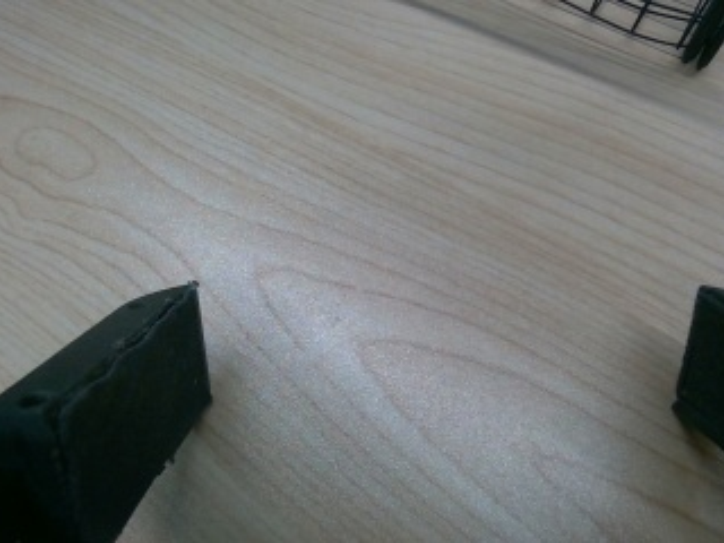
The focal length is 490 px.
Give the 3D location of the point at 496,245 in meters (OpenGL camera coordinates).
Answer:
(0.030, 0.006, -0.109)

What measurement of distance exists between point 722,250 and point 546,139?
1.89 inches

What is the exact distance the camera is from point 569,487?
3.36 inches

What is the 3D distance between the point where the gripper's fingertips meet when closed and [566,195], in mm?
40

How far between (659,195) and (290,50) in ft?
0.350

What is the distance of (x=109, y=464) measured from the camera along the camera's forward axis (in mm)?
63

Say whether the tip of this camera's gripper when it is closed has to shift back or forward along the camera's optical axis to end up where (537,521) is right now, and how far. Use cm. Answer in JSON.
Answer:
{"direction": "back", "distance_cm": 2.8}

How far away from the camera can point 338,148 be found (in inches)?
4.93

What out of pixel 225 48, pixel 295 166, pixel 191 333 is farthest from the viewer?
pixel 225 48

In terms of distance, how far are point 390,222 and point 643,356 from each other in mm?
61

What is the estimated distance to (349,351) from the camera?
101 mm

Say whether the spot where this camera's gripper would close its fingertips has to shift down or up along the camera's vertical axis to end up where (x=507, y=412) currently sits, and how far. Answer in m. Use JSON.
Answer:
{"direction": "down", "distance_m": 0.021}

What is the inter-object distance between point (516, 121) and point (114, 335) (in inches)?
4.12

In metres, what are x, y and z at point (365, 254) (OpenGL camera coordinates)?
(0.001, 0.004, -0.111)

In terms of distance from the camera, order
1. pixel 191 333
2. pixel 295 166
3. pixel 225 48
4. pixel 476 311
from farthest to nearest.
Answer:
1. pixel 225 48
2. pixel 295 166
3. pixel 476 311
4. pixel 191 333

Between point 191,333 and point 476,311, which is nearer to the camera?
point 191,333

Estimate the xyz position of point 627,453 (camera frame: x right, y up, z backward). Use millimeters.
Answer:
(49, -34, -87)

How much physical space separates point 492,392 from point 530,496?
19mm

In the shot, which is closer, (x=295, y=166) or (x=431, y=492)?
(x=431, y=492)

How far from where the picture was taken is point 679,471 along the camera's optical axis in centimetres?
8.5

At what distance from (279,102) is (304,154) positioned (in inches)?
0.78

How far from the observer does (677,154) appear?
0.382ft

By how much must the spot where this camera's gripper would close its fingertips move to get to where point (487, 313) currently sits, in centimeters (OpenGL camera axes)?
(0.9, -0.2, 0.9)

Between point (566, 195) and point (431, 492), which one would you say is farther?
point (566, 195)

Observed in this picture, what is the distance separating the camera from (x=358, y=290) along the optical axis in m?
0.107

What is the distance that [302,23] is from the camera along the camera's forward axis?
0.148m

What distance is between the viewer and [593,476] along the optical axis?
8.6cm
